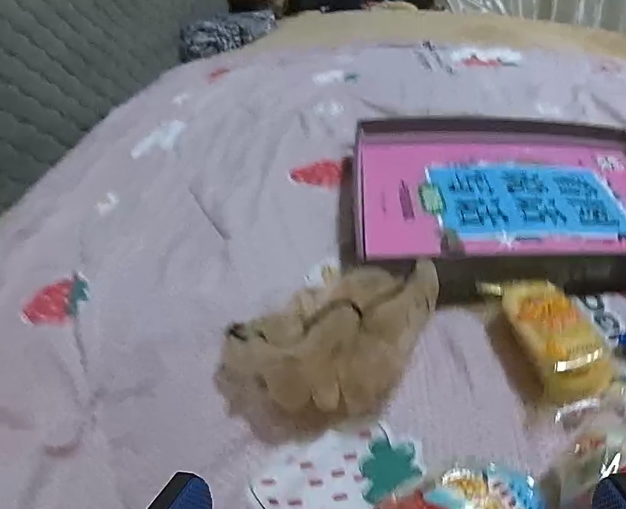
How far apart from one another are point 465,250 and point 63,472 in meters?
0.288

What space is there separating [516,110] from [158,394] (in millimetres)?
489

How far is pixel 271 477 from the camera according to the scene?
0.183 metres

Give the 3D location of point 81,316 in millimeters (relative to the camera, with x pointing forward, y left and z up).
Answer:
(291, 163, -35)

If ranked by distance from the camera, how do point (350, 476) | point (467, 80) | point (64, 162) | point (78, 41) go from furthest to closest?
1. point (78, 41)
2. point (467, 80)
3. point (64, 162)
4. point (350, 476)

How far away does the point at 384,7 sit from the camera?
5.480ft

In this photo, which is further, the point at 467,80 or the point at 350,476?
the point at 467,80

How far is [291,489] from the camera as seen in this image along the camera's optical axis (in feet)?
0.581

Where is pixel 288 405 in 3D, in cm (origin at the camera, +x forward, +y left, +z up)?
(19.4, 1.2, -6.5)

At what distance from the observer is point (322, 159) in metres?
0.443

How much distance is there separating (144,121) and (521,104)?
0.504 meters

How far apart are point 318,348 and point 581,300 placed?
0.183 metres

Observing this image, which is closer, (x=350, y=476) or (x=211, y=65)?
(x=350, y=476)

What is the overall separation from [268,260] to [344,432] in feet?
0.496

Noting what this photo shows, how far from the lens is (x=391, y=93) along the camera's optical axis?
566 mm

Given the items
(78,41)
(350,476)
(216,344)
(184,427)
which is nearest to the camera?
(350,476)

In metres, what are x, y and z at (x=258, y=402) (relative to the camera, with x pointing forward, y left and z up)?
(0.218, 0.028, -0.071)

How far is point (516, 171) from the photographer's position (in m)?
0.391

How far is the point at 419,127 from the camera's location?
17.39 inches

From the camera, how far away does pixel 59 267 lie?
34.4 centimetres

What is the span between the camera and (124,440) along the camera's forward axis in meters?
0.210

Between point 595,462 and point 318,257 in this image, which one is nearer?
point 595,462

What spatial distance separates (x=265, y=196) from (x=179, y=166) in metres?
0.135
